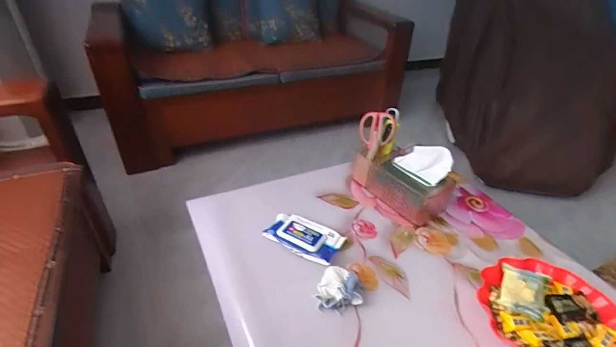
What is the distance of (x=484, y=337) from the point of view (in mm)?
549

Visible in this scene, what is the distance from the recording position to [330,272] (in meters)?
0.61

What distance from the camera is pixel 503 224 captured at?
2.622ft

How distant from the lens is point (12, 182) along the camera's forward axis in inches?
34.62

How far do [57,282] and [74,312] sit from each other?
11.1 centimetres

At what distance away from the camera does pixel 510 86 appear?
62.09 inches

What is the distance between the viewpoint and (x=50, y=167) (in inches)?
35.90

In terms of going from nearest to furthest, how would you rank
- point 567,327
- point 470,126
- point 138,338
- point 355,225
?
1. point 567,327
2. point 355,225
3. point 138,338
4. point 470,126

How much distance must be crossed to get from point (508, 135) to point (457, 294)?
126.9cm

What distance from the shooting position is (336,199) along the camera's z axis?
2.762 feet

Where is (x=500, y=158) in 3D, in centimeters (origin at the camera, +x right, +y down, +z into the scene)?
(92.2, -7.0, 162.8)

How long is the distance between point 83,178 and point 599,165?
2.05 metres

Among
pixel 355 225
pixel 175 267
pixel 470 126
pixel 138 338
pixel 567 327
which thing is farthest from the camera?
pixel 470 126

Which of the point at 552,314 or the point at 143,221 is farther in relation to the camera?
the point at 143,221

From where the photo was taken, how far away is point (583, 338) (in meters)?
0.53

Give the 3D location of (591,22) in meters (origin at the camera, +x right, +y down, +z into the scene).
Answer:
(1.197, -0.635, 1.432)

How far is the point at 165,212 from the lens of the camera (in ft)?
5.10

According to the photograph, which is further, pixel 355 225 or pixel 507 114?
pixel 507 114

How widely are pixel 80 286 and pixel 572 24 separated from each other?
2.10 metres

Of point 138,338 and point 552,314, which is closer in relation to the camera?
point 552,314

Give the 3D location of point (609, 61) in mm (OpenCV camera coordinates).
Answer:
(1269, -473, 1429)

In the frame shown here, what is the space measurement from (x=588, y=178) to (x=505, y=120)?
455 millimetres

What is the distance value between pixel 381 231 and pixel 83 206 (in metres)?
0.89
